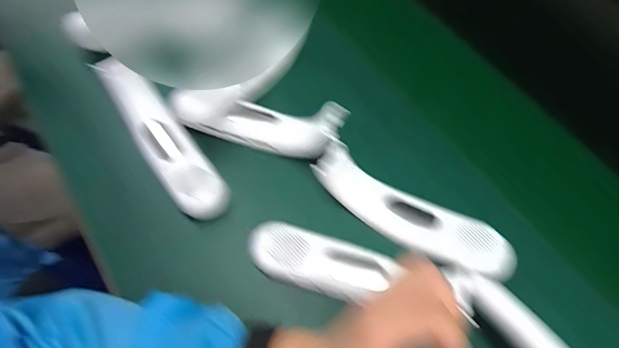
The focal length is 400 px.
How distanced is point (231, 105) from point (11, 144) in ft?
1.718

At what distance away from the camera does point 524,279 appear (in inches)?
31.37

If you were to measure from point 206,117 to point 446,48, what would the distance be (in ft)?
1.645

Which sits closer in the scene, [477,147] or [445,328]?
[445,328]

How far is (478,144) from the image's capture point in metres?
0.817

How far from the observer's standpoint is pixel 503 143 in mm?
808

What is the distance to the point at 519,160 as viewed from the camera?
80.6cm

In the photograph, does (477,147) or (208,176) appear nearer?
(208,176)

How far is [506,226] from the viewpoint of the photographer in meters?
0.821

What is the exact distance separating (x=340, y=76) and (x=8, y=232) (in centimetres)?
60.7

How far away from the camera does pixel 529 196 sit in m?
0.808

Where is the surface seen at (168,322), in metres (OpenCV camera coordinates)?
(-0.108, 0.113, 0.304)

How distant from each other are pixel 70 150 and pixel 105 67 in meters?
0.339

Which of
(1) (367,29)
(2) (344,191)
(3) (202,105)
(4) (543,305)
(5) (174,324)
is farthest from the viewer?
(4) (543,305)

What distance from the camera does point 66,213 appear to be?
678mm

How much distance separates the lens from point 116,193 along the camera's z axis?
696 mm

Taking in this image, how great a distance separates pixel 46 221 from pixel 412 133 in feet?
2.248

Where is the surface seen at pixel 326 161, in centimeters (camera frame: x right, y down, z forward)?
(1.7, -1.2, 38.9)

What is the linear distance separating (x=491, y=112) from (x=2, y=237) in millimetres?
900

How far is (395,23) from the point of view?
699 millimetres

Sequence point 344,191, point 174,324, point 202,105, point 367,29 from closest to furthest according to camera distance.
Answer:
point 174,324
point 344,191
point 202,105
point 367,29

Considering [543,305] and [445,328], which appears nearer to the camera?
[445,328]

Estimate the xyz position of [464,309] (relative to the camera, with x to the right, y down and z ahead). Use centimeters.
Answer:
(12.5, 10.9, 32.2)
